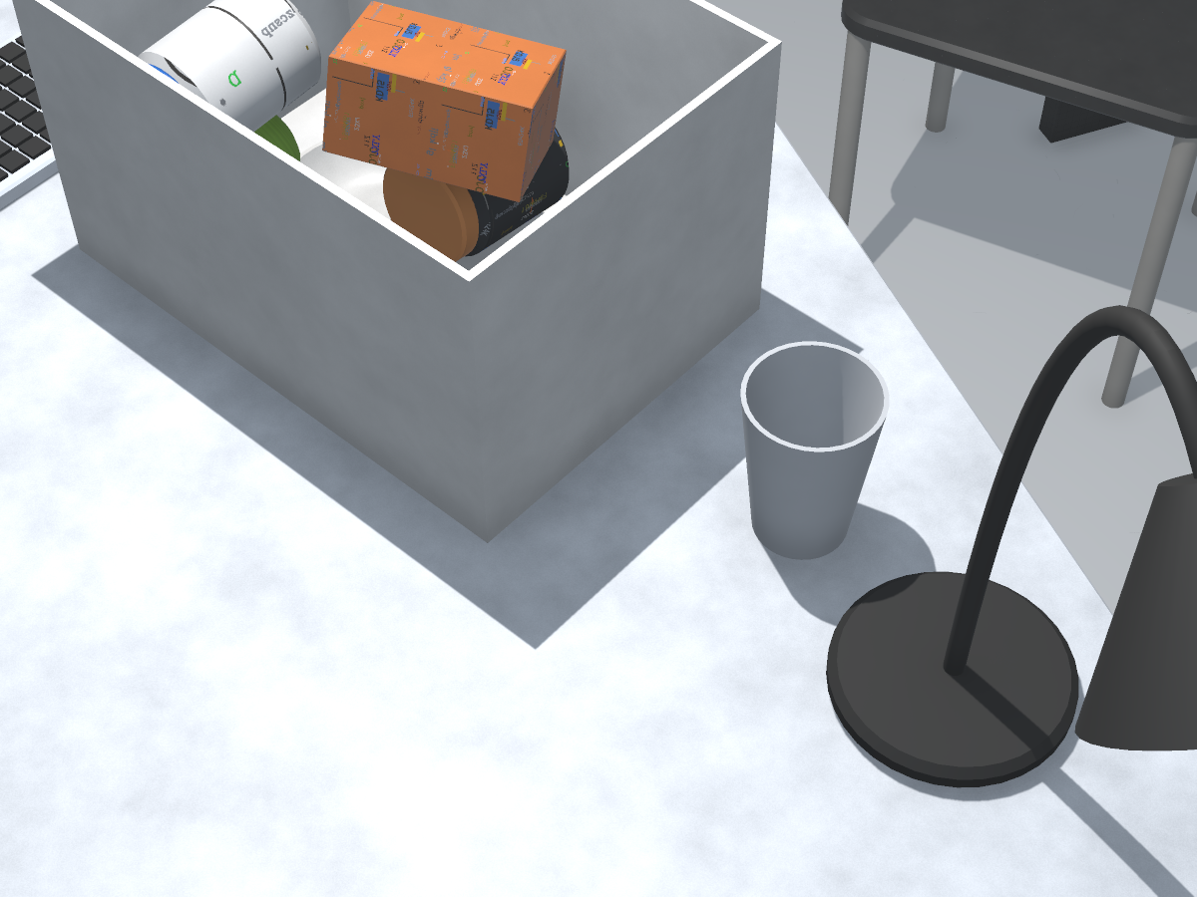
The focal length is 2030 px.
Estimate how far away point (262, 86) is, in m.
1.249
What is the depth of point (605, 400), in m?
1.234
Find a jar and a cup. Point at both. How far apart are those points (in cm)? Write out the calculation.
Jar: pixel (241, 57), depth: about 123.9 cm
Cup: pixel (809, 414), depth: about 119.7 cm
Gap across the image: about 40.5 cm
Depth gap = 123.9 - 119.7 = 4.2 cm
Distance = sqrt(gap across the image^2 + depth gap^2) = sqrt(40.5^2 + 4.2^2) = 40.7 cm
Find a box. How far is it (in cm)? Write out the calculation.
Position in the image: (442, 100)
Opposite edges: (327, 71), (554, 129)
Apparent size = sqrt((554 - 327)^2 + (129 - 71)^2) = 234 px
True size: about 14.5 cm
Depth = focal length * true size / apparent size = 2030 * 14.5 / 234 = 125.8 cm
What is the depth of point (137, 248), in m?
1.309
